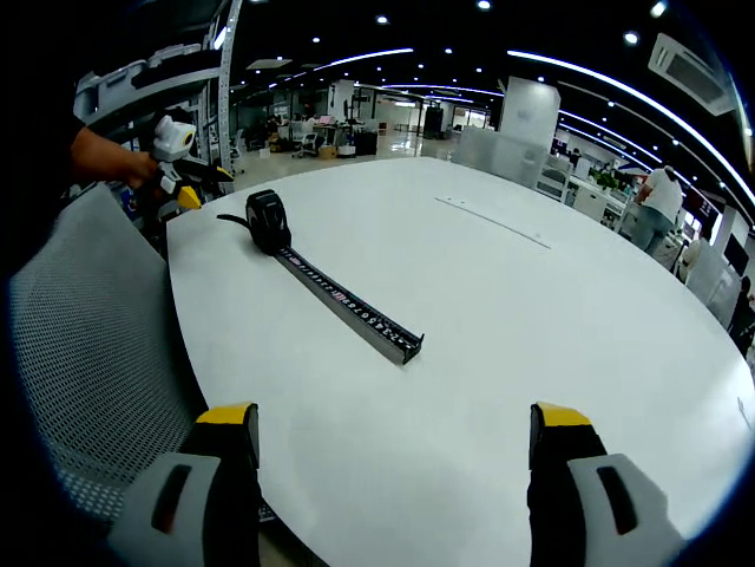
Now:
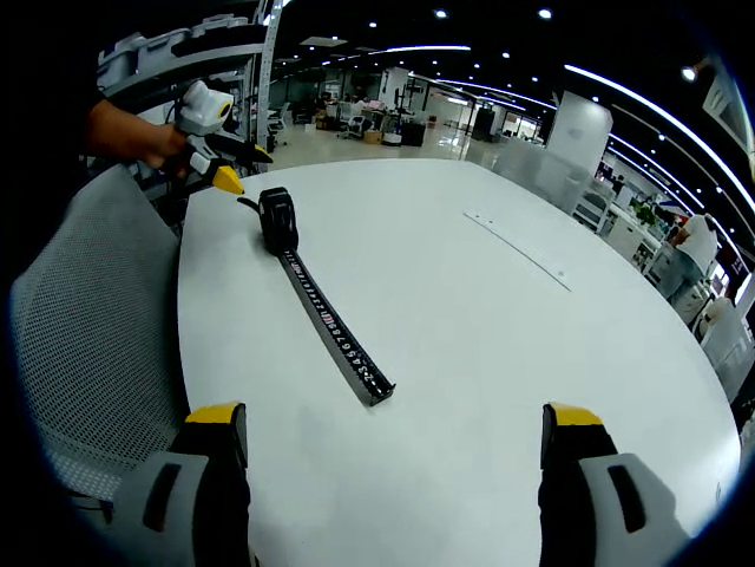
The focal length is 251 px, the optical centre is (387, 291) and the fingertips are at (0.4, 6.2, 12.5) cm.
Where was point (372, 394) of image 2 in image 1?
[403, 351]
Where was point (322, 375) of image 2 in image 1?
[342, 345]
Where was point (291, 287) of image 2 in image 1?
[294, 278]
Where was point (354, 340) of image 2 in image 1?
[371, 308]
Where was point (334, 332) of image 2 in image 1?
[349, 306]
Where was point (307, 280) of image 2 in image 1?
[309, 269]
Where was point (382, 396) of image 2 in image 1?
[413, 351]
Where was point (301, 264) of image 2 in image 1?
[299, 256]
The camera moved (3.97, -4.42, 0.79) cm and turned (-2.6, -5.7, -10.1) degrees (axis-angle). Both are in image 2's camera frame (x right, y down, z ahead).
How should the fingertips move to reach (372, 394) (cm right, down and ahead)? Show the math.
In image 1: (403, 351)
Lens distortion: too large to triangulate
Depth ≈ 20.7 cm
Right of the camera ≈ -1.4 cm
Down from the camera ≈ 9.1 cm
Offset = (right, down, depth) − fingertips = (-1.4, 9.1, 20.7) − (0.4, 6.2, 12.5) = (-1.8, 2.9, 8.2) cm
If I closed now, would that point be between the fingertips? no
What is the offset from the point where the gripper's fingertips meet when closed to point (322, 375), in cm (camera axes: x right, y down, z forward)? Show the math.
In image 1: (342, 345)
Lens distortion: too large to triangulate
Depth ≈ 22.8 cm
Right of the camera ≈ -6.3 cm
Down from the camera ≈ 8.1 cm
Offset = (right, down, depth) − fingertips = (-6.3, 8.1, 22.8) − (0.4, 6.2, 12.5) = (-6.7, 1.9, 10.3) cm
If I closed now, would that point be between the fingertips? no
